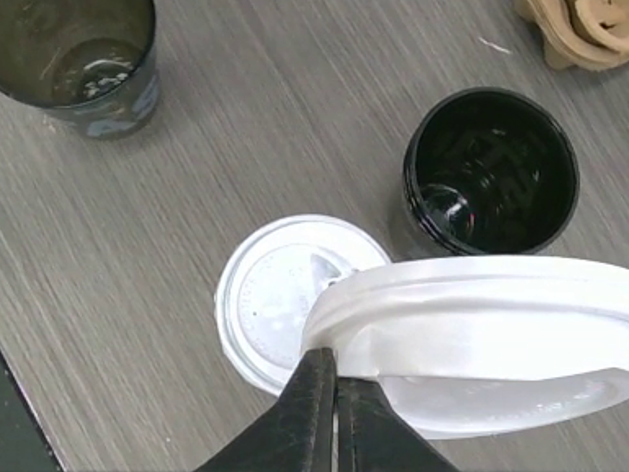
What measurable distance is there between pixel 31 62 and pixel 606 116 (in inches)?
14.63

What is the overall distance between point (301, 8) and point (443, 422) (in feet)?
1.143

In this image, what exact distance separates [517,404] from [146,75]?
0.257m

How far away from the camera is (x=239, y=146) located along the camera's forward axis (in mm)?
414

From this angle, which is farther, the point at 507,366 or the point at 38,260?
the point at 38,260

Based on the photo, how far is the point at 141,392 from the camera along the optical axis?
371 mm

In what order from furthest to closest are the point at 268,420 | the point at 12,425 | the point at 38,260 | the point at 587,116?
1. the point at 587,116
2. the point at 38,260
3. the point at 12,425
4. the point at 268,420

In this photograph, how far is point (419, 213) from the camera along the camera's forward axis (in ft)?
1.021

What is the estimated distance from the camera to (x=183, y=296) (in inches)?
15.25

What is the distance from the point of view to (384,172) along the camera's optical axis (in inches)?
16.60

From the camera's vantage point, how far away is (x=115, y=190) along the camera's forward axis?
39.8 centimetres

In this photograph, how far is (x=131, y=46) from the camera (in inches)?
15.18

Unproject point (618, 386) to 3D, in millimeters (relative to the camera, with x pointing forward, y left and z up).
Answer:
(135, -67, -33)

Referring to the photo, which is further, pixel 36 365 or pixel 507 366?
pixel 36 365

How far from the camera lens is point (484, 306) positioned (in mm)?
118

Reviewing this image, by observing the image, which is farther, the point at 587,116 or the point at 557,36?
the point at 587,116

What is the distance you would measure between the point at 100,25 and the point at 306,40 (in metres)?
0.131

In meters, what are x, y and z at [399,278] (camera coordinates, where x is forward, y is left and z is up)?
(0.125, -0.017, -0.008)

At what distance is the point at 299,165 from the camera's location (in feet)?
1.365

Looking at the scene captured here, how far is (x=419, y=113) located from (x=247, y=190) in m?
0.127

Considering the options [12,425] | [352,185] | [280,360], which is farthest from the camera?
[352,185]

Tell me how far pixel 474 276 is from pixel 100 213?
1.043 feet

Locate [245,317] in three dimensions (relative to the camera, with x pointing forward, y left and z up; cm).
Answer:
(28.9, 3.1, -3.7)
